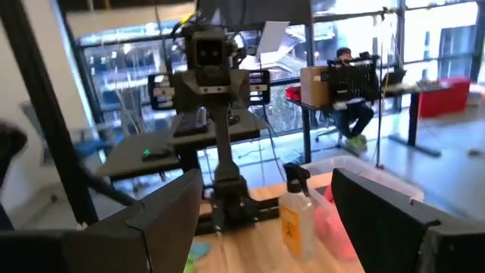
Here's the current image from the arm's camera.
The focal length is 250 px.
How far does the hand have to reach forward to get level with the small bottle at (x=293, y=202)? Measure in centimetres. Around 34.1 cm forward.
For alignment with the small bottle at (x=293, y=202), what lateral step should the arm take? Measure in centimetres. Should be 8.7 cm right.
